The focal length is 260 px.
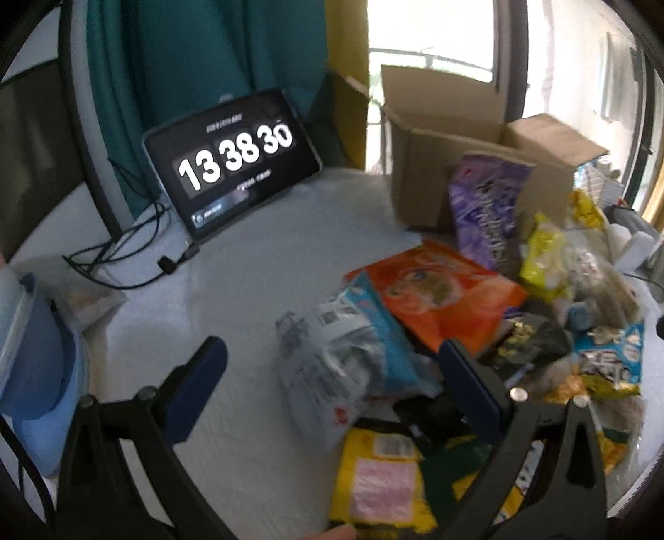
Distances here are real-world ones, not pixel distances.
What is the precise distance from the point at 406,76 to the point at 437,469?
579 millimetres

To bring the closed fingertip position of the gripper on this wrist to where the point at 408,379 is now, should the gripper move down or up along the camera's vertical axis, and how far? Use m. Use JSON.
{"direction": "down", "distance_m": 0.034}

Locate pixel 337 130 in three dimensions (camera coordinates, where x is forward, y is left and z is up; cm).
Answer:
(43.8, -1.4, 26.4)

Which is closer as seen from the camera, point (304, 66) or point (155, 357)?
point (155, 357)

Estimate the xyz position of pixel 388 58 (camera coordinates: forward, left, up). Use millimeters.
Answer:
(1324, -419, 1497)

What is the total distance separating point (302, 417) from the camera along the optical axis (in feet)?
0.452

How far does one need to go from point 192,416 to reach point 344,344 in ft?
0.310

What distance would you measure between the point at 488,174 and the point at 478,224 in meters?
0.059

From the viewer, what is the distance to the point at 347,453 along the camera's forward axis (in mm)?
133

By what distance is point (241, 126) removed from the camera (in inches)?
12.75

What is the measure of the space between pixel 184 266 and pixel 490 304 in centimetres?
31.9

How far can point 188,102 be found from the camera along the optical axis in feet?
1.034

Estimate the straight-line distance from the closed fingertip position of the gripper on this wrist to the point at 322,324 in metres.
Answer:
0.022

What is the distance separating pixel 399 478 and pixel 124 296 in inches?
13.40

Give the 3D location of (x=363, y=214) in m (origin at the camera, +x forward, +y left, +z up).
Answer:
(0.346, -0.047, 0.075)

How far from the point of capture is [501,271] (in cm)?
21.7

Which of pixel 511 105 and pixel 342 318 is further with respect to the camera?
pixel 511 105

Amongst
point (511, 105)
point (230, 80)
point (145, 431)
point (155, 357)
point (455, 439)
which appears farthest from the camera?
point (511, 105)

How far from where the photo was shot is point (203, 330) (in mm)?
214

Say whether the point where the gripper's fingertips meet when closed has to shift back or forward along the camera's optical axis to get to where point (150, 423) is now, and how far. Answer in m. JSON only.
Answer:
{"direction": "back", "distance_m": 0.083}

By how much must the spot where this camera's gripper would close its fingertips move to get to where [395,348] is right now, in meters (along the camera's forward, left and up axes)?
(0.018, -0.041, -0.015)

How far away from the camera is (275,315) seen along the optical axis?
228mm

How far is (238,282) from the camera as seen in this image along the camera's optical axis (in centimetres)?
25.8

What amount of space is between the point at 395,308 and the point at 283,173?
28.7cm

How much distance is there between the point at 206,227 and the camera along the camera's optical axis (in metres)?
0.310

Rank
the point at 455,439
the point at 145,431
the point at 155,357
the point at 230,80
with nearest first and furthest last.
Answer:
the point at 145,431 < the point at 455,439 < the point at 155,357 < the point at 230,80

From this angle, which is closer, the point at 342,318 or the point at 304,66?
the point at 342,318
